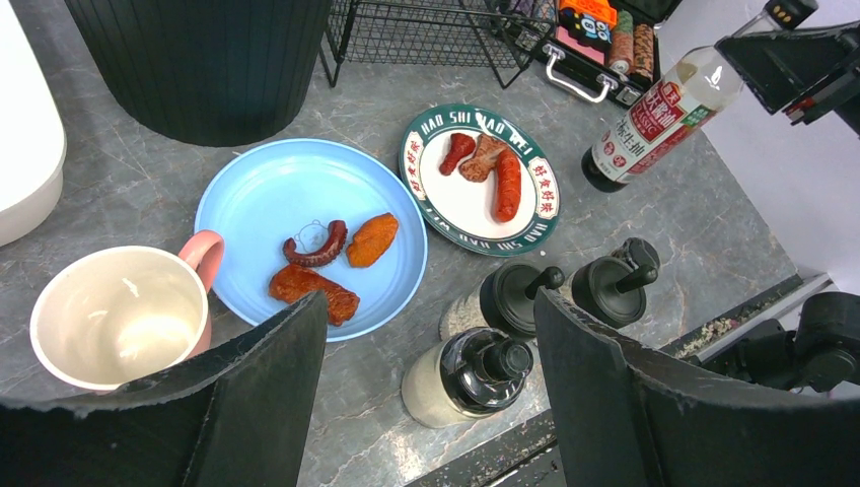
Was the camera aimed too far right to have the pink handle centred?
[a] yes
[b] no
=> a
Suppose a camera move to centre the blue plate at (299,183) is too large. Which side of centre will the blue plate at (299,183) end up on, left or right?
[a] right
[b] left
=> a
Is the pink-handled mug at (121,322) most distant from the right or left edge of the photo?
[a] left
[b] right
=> b
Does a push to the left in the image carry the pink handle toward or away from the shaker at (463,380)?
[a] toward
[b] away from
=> b
